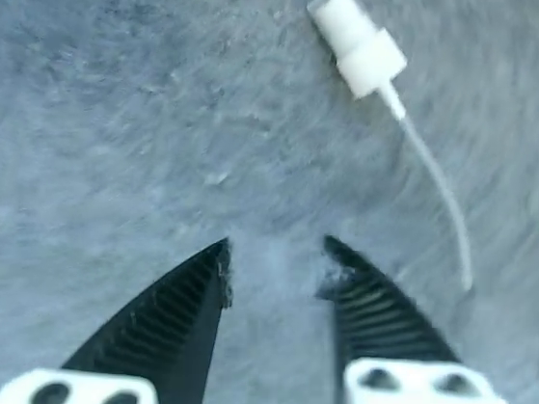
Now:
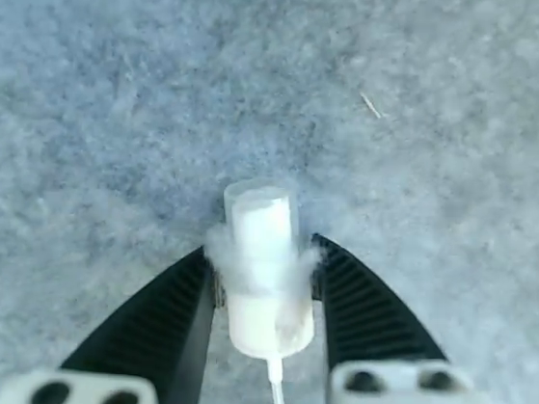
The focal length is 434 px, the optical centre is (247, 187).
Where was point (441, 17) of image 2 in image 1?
out of view
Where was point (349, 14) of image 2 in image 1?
out of view
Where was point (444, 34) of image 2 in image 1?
out of view
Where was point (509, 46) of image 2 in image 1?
out of view
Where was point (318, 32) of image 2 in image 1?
out of view
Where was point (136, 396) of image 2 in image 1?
on the gripper
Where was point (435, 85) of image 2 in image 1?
out of view
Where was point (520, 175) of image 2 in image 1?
out of view
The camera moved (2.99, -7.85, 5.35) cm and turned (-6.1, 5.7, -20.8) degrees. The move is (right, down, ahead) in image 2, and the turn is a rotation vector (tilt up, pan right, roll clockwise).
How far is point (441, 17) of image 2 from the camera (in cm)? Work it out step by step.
In image 1: out of view, so can't triangulate
Depth ≈ 11.2 cm
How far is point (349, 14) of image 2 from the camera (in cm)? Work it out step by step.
In image 1: out of view, so can't triangulate
Depth ≈ 11.1 cm
